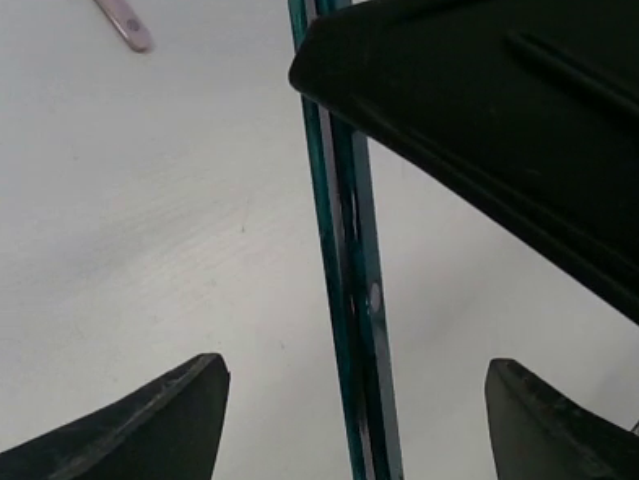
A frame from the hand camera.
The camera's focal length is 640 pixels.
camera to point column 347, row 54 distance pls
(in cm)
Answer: 10.5 cm
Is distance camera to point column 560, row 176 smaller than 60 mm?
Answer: no
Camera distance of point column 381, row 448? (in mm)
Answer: 132 mm
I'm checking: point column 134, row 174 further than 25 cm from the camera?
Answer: yes
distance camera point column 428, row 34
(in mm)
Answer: 100 mm
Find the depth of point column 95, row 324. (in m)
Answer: 0.309 m
